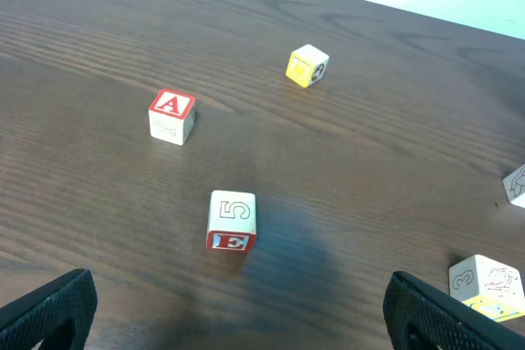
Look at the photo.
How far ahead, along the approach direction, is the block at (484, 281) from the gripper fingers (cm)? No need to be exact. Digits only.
8

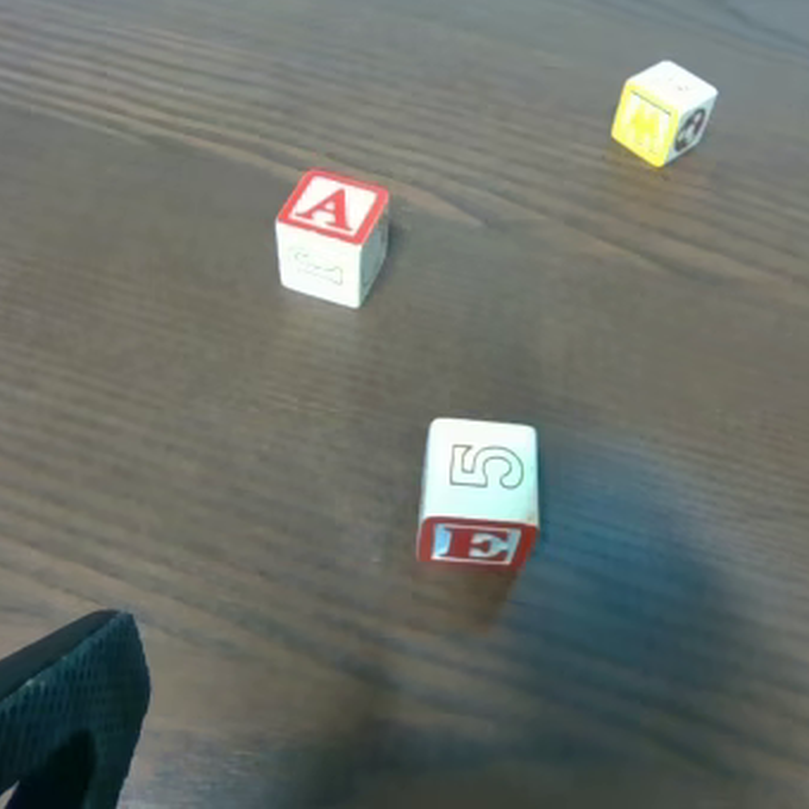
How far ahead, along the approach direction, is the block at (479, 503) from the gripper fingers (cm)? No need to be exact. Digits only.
9

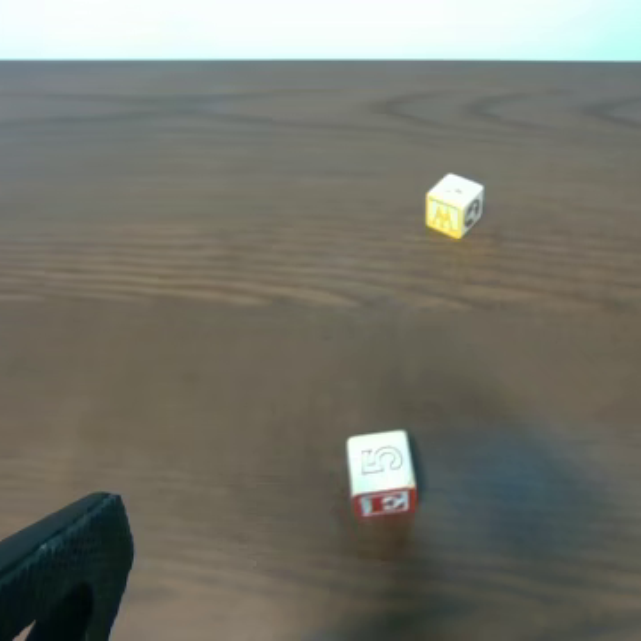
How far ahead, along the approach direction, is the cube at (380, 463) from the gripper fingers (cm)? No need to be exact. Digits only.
15

